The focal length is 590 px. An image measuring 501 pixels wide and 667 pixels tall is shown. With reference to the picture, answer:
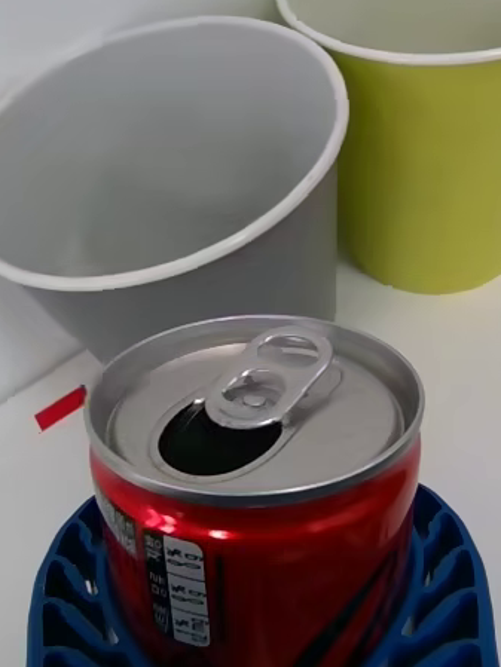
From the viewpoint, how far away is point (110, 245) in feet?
1.345

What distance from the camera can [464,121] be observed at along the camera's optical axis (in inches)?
12.20

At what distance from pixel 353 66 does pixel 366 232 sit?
15.7cm

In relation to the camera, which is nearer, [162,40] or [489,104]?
[489,104]

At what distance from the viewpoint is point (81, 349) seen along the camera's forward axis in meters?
0.516

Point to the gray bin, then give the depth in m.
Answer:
(159,186), 0.407 m

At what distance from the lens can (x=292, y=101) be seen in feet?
1.081

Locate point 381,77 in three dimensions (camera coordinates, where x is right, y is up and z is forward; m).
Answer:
(0.069, 0.134, 0.296)

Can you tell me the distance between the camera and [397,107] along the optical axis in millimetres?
311

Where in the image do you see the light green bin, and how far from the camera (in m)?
(455, 91), 0.291 m

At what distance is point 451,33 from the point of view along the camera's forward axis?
0.435m

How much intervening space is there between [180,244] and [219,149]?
8.3 cm

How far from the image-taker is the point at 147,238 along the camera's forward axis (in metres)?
0.427

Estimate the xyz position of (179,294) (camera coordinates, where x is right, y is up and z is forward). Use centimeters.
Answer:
(-3.0, 1.7, 25.0)

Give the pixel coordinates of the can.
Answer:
[254,511]

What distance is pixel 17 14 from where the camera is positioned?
1.039 feet

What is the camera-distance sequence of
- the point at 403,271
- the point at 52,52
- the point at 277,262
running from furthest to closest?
the point at 403,271 > the point at 52,52 > the point at 277,262

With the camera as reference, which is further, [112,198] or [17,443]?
[17,443]

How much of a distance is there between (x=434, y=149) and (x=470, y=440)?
0.199 m

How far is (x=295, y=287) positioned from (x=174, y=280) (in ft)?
0.269
